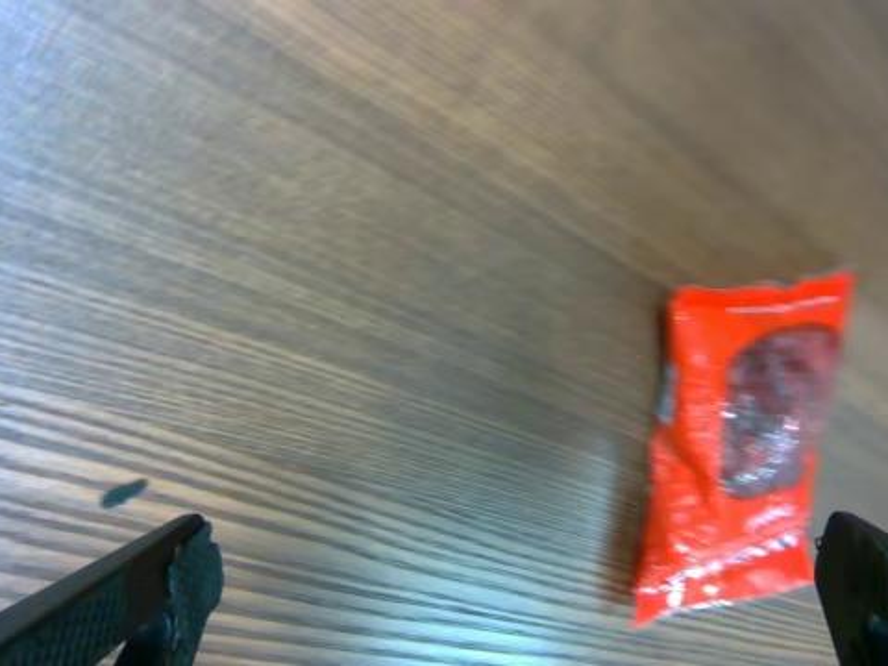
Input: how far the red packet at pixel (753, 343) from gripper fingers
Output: 20.5 cm.
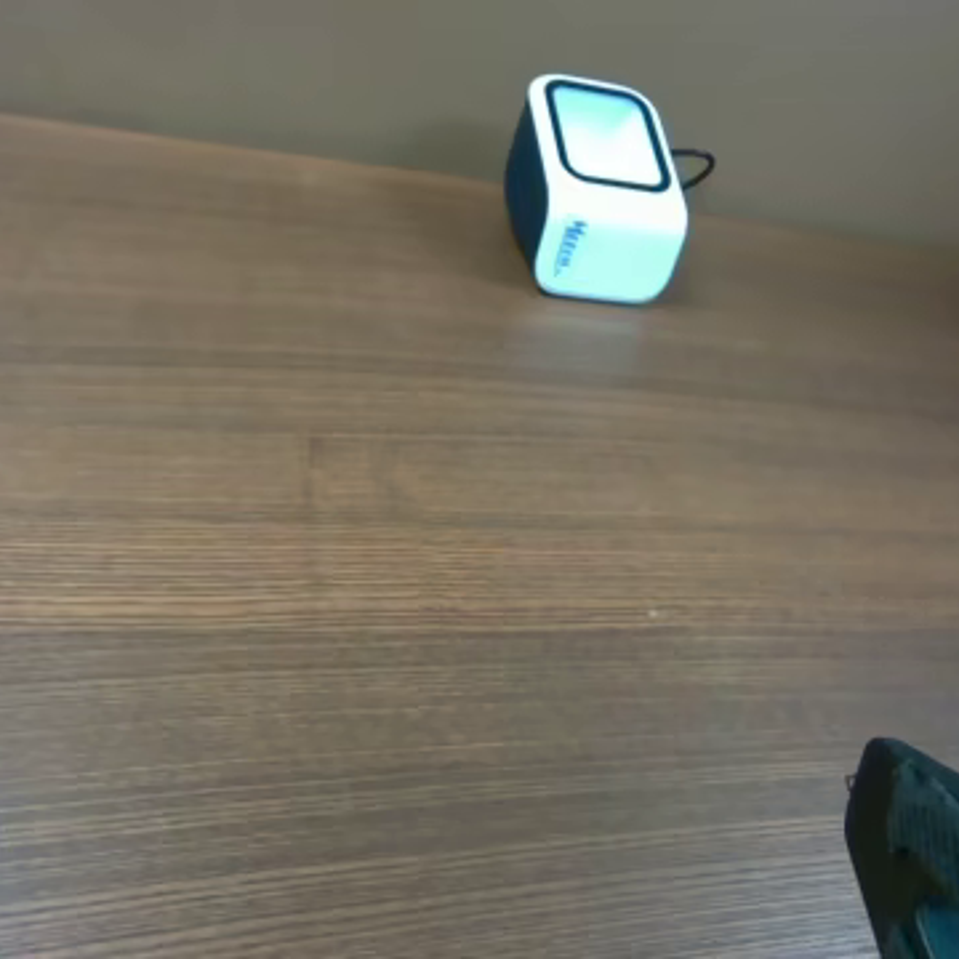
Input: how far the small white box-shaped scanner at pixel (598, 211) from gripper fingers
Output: 43.8 cm.
